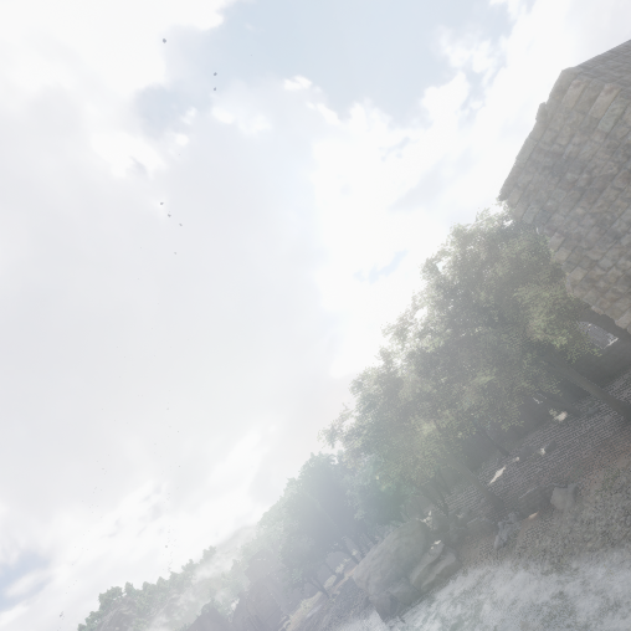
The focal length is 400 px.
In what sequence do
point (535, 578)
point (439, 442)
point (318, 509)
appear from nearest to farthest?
point (535, 578) → point (439, 442) → point (318, 509)

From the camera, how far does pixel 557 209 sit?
47.1 ft

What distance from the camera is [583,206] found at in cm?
1373

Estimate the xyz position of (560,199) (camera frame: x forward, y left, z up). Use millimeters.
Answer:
(14117, -8203, 3815)

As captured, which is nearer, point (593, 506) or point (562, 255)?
point (562, 255)

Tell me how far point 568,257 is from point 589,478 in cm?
1053

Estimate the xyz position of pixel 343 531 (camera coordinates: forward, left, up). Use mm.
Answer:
(39136, -2800, -22007)

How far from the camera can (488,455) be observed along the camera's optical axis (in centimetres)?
4309

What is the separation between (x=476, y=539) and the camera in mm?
24537

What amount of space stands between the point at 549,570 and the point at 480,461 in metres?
29.1

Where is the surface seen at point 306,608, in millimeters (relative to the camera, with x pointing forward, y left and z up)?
(50285, 1256, -39008)

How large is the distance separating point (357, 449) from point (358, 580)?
10964 millimetres

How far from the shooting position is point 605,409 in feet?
78.3

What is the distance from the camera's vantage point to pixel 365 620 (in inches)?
1215

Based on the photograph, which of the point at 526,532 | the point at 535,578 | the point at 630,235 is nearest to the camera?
the point at 630,235

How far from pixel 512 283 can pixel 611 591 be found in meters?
13.2

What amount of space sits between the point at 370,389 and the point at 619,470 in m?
13.4

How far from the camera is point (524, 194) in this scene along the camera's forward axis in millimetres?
14917

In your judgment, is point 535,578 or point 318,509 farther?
point 318,509

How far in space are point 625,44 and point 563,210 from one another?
18.8ft

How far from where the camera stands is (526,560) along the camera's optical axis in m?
18.3

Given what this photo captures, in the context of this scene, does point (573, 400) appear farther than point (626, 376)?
Yes

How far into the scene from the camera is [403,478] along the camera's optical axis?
30.2 meters
